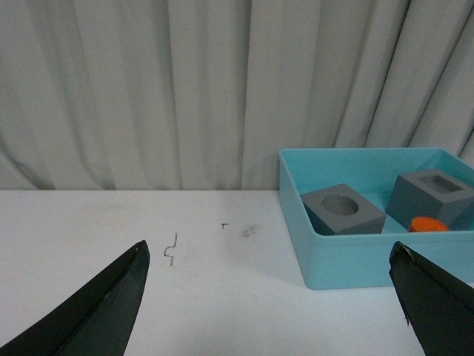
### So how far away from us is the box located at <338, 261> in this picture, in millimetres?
364

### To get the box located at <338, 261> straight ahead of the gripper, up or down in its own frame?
down

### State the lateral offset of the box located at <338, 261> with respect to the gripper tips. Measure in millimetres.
116 right

